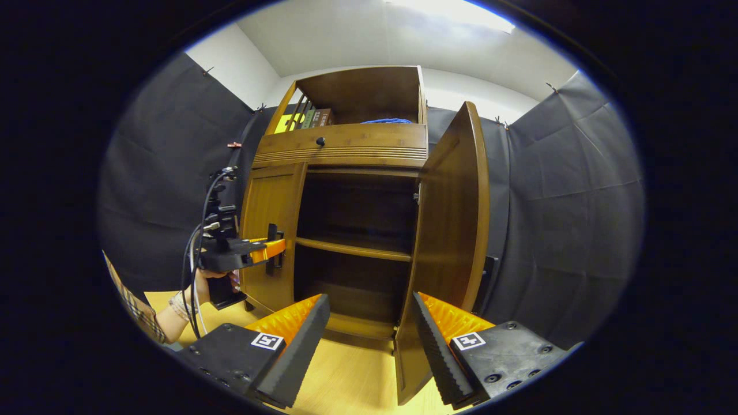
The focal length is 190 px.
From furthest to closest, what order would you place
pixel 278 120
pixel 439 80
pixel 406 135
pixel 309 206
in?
1. pixel 439 80
2. pixel 309 206
3. pixel 278 120
4. pixel 406 135

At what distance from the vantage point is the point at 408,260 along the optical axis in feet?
1.417

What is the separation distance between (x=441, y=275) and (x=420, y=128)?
1.333ft

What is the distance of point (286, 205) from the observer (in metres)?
0.401

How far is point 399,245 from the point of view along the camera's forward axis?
2.097 ft

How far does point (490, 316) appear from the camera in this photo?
77.2 centimetres

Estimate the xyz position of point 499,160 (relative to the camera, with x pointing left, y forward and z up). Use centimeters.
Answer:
(-79.3, 88.9, 35.9)

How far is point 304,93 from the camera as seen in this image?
692 millimetres

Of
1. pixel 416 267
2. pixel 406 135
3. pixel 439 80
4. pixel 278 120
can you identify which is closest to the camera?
pixel 416 267

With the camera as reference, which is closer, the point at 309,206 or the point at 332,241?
the point at 332,241

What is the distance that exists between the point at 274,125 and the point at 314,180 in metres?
0.312

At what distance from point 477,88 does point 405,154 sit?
1593 millimetres

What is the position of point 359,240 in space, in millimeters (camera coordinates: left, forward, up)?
(41, 694, -123)

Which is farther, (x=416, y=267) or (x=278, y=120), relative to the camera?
(x=278, y=120)

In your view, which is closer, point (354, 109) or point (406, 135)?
point (406, 135)

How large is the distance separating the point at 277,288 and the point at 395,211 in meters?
0.558

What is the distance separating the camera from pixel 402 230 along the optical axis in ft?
2.479

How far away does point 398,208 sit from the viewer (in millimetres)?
769

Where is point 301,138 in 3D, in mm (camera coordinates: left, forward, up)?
(208, 491, 252)

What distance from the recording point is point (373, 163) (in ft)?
1.417

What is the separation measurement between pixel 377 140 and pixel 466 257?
39.9 cm

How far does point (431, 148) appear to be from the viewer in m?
0.953

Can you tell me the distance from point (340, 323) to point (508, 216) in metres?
1.058
